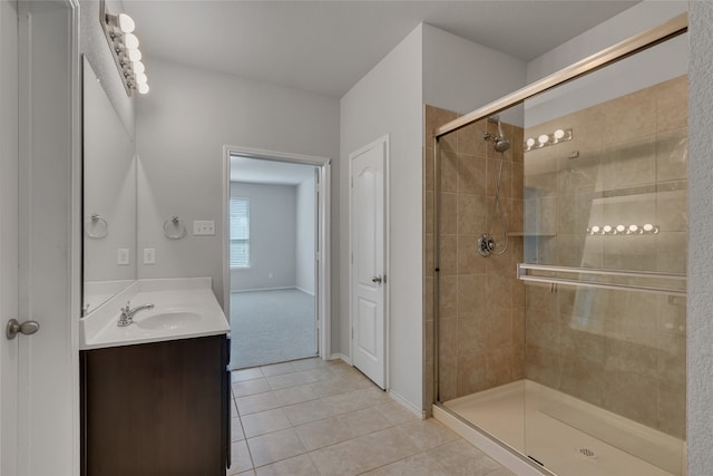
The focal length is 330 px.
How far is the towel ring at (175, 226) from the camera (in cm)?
267.6
